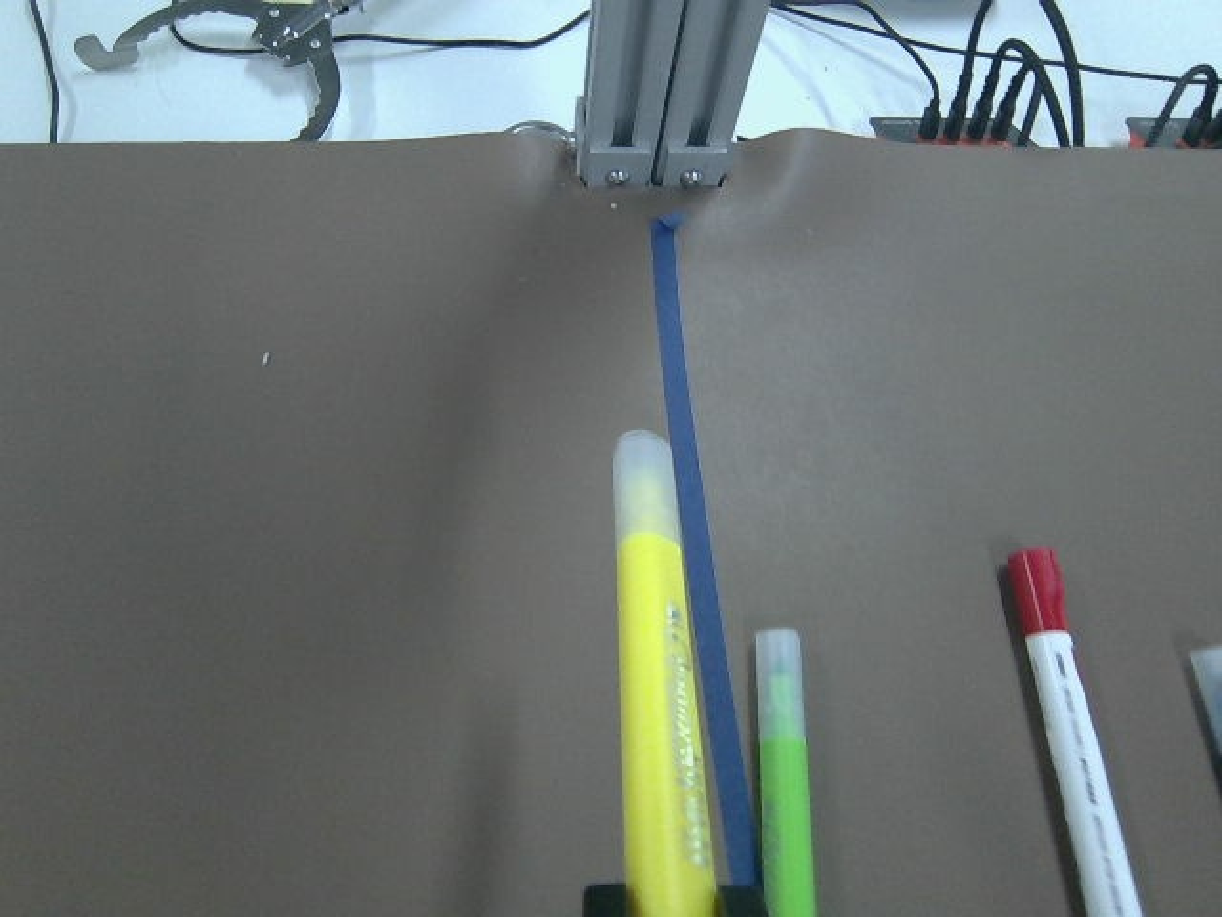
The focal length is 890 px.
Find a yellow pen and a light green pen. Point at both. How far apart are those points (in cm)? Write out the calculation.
Yellow pen: at (669, 841), depth: about 15.8 cm
Light green pen: at (778, 650), depth: about 30.9 cm
Difference across the image: about 4.8 cm
Depth difference = 30.9 - 15.8 = 15.1 cm
Total distance = sqrt(difference across the image^2 + depth difference^2) = sqrt(4.8^2 + 15.1^2) = 15.8 cm
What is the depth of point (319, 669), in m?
0.298
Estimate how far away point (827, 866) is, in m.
0.287
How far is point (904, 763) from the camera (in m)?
0.303
